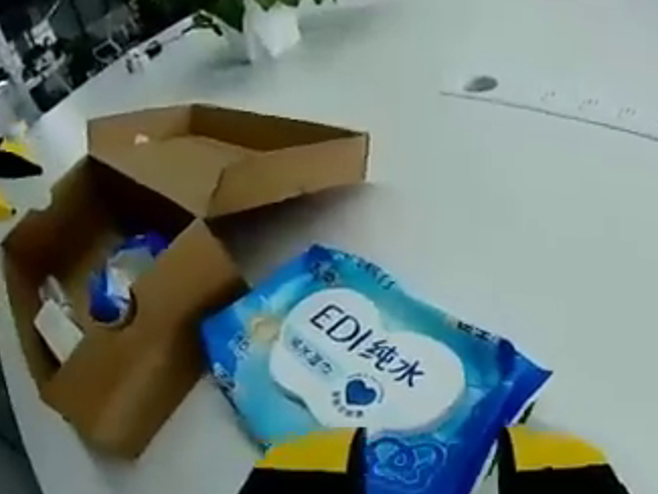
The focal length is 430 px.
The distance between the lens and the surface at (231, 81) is 70.1 centimeters.
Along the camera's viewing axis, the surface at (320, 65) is 62.1 centimeters out.
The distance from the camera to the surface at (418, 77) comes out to 49.7 centimeters.
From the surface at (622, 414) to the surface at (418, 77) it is 44.7 centimeters.
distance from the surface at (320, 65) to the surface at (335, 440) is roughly 61.5 centimeters
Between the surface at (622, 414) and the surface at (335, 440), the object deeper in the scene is the surface at (622, 414).
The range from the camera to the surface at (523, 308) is 24.0 centimeters.
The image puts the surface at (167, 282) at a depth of 24.6 centimeters.
